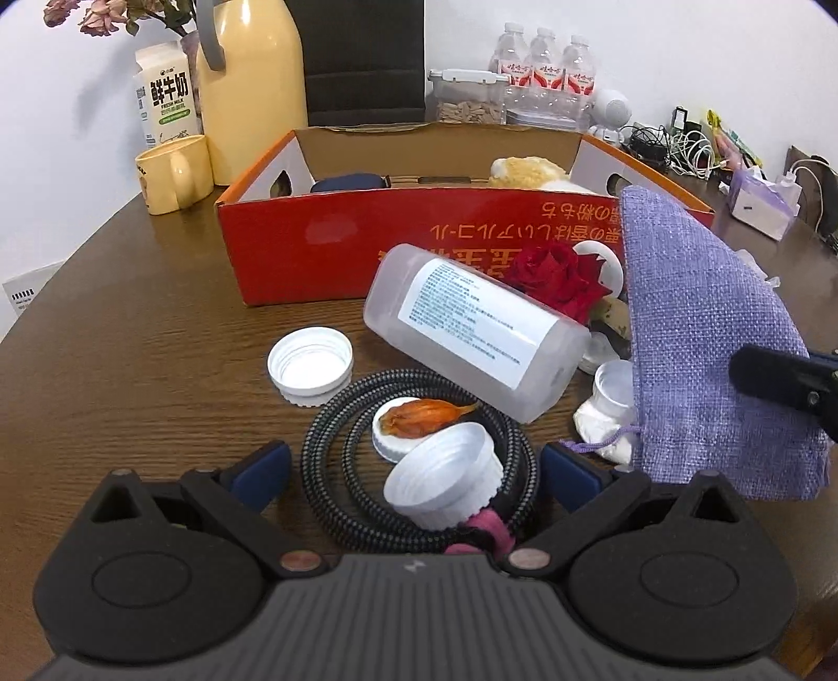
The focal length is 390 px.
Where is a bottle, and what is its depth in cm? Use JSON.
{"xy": [513, 351], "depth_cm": 12.9}
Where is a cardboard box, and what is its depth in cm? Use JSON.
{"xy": [301, 246], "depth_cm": 20.4}
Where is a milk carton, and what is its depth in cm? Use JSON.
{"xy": [164, 88], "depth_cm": 37.0}
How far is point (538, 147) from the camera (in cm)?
37.9
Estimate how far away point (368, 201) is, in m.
0.189
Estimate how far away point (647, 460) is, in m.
0.137
